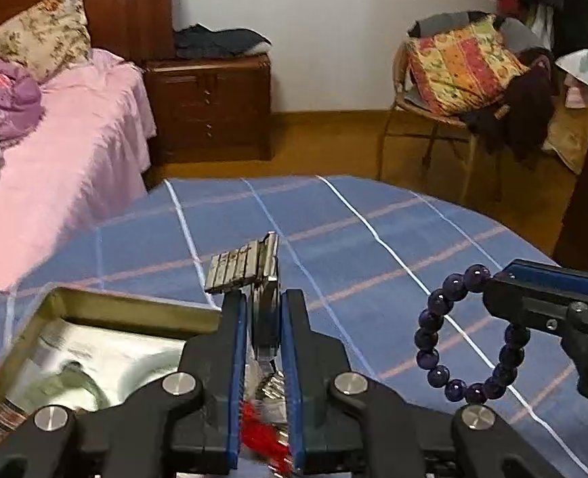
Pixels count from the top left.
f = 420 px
The point at 538,224: less than 1000 millimeters from camera? Answer: No.
Which is closer to the camera if you compare the point at 89,144 and the point at 359,291? Answer: The point at 359,291.
The point at 435,193 — depth? Use millimeters. Answer: Approximately 1655 millimeters.
What's the range from the camera to the point at 569,387? Use millimeters. Answer: Approximately 274 millimeters.
What is the depth value of the point at 294,330? Use millimeters. Answer: Approximately 101 millimeters.
